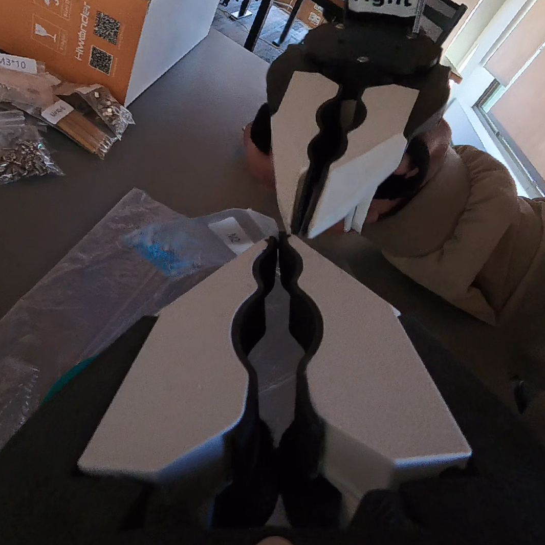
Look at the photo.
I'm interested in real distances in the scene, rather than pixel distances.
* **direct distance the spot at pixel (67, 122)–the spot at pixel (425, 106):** 235 mm
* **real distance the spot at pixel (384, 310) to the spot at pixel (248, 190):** 278 mm
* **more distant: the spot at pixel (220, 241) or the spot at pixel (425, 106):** the spot at pixel (220, 241)
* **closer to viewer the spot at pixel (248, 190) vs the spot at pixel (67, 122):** the spot at pixel (67, 122)
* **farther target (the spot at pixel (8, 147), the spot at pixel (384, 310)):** the spot at pixel (8, 147)
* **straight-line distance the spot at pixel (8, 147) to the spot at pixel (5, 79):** 61 mm
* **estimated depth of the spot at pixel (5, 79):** 274 mm
